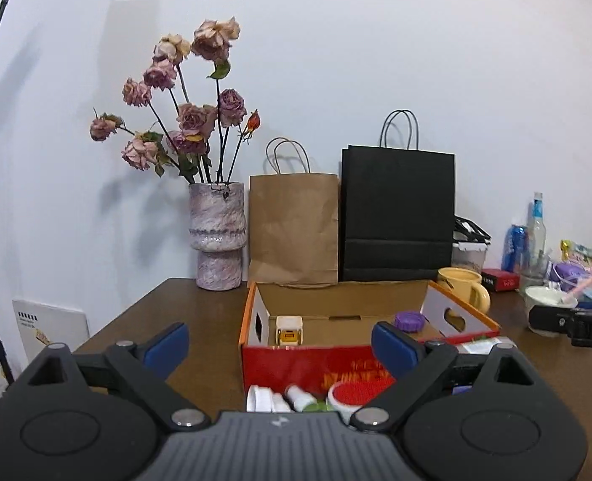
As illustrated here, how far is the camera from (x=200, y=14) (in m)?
0.676

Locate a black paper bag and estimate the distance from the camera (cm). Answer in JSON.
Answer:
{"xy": [397, 216], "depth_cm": 64.6}

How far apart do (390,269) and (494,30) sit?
814 millimetres

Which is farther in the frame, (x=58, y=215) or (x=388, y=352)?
(x=58, y=215)

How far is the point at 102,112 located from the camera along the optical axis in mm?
725

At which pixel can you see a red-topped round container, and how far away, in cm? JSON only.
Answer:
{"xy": [353, 395], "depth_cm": 28.7}

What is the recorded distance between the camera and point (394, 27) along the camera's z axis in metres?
0.672

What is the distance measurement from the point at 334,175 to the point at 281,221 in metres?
0.158

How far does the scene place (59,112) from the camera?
723 mm

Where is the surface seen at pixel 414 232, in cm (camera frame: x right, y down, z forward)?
(25.7, -1.9, 64.8)

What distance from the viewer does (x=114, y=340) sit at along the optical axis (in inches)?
16.47

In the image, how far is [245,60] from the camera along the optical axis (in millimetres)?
700

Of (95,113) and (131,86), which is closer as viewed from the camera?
(131,86)

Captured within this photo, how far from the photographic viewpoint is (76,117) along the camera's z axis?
2.387 ft

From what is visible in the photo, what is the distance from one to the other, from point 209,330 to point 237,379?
14.7 centimetres

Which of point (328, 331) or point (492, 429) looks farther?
point (328, 331)

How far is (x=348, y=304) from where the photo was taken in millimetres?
543

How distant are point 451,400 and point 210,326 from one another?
0.490 m

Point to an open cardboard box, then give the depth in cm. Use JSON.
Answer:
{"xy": [308, 361], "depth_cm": 31.1}

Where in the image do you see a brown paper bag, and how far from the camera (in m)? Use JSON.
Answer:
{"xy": [294, 229], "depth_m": 0.699}

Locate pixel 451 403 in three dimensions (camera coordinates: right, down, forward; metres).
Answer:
(0.036, 0.037, 0.059)
